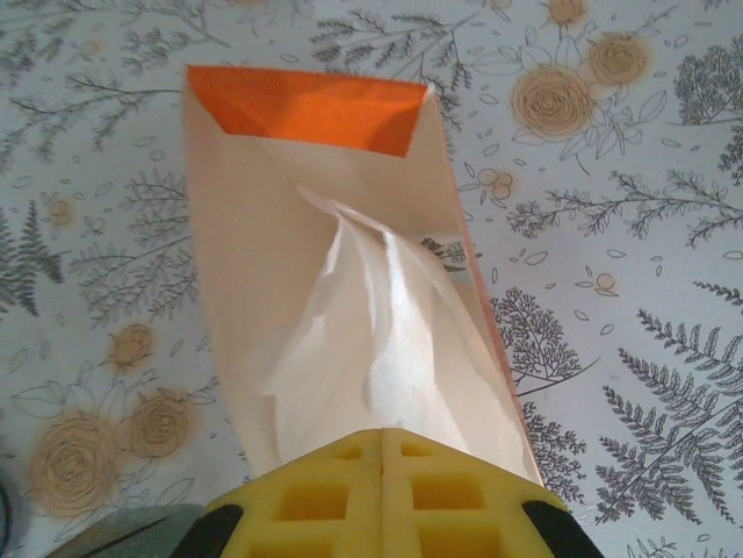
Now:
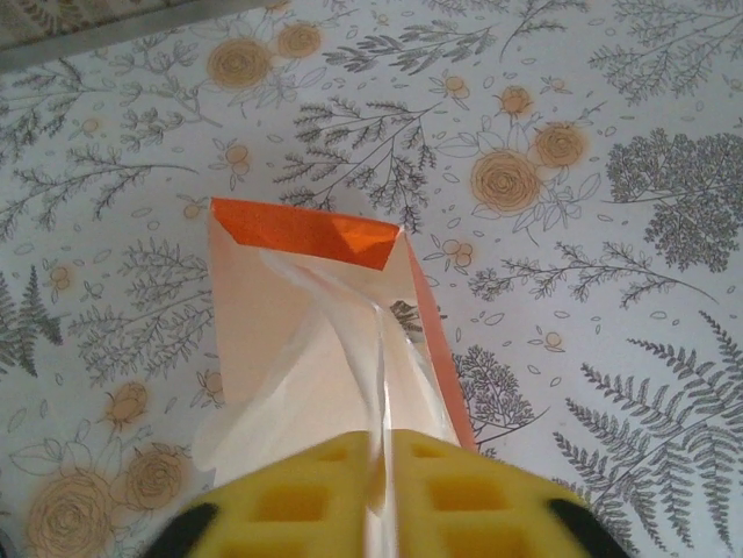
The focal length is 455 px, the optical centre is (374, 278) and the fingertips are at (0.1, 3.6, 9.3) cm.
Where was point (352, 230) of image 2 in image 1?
[364, 97]
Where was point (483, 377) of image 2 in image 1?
[522, 323]
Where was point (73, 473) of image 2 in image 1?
[76, 417]
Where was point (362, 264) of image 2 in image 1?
[379, 150]
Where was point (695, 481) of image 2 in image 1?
out of view
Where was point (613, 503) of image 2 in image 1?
[671, 468]
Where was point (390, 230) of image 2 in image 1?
[413, 92]
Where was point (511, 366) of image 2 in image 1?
[555, 312]
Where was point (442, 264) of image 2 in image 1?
[477, 196]
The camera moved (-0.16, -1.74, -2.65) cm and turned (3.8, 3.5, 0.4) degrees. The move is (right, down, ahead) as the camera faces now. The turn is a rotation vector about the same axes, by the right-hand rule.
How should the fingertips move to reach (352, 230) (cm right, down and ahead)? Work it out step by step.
In image 1: (364, 97)
Lens distortion: small
With the camera's turn undone = (364, 97) rotated by (-3.8, -3.5, -0.4) degrees = (336, 131)
Parallax in y = 131 − 230 = -99 px
Pixels from centre = 131 − 278 = -147 px
Depth = (focal length × move down − pixels from centre × move ahead) / parallax = (455 × (-1.74) − (-147) × (-2.65)) / (-99) = (-791.7 − 389.55) / (-99) = -1181.25 / (-99) = 11.9 cm
Right of the camera = (x − centre x) × depth / focal length = (352 − 374) × 11.9 / 455 = -0.6 cm
Down from the camera = (y − centre y) × depth / focal length = (230 − 278) × 11.9 / 455 = -1.3 cm
Offset = (right, down, depth) − fingertips = (-0.6, -1.3, 11.9) − (0.1, 3.6, 9.3) = (-0.7, -4.9, 2.6) cm
Between the fingers? no
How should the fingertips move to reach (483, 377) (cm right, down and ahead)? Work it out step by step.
In image 1: (522, 323)
Lens distortion: small
With the camera's turn undone = (522, 323) rotated by (-3.8, -3.5, -0.4) degrees = (493, 352)
Parallax in y = 352 − 377 = -25 px
Pixels from centre = 352 − 278 = 74 px
Depth = (focal length × move down − pixels from centre × move ahead) / parallax = (455 × (-1.74) − 74 × (-2.65)) / (-25) = (-791.7 − (-196.1)) / (-25) = -595.6 / (-25) = 23.8 cm
Right of the camera = (x − centre x) × depth / focal length = (483 − 374) × 23.8 / 455 = 5.7 cm
Down from the camera = (y − centre y) × depth / focal length = (377 − 278) × 23.8 / 455 = 5.2 cm
Offset = (right, down, depth) − fingertips = (5.7, 5.2, 23.8) − (0.1, 3.6, 9.3) = (5.6, 1.6, 14.5) cm
Between the fingers? no
